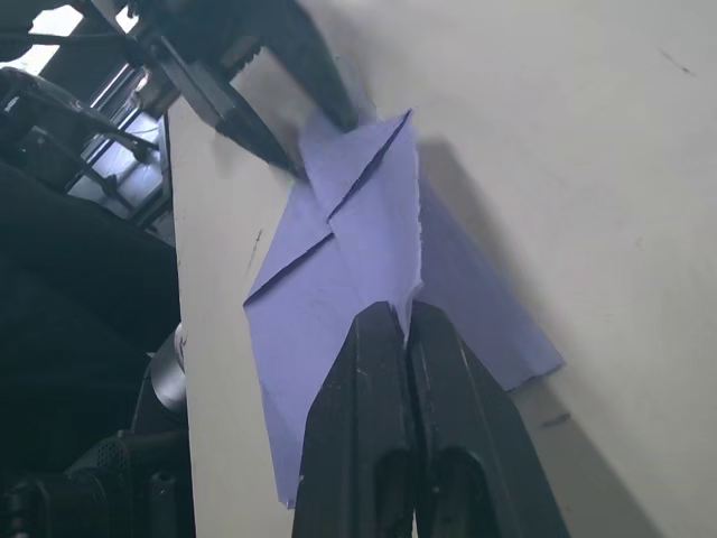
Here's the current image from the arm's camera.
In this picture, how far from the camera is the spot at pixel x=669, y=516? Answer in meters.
about 0.072m
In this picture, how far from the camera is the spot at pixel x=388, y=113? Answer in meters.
about 0.155m
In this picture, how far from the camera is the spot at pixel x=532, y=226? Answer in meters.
about 0.107m
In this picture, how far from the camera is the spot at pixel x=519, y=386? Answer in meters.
about 0.094m
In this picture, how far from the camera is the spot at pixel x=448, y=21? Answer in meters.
about 0.156m
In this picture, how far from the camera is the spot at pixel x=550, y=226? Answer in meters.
about 0.105m
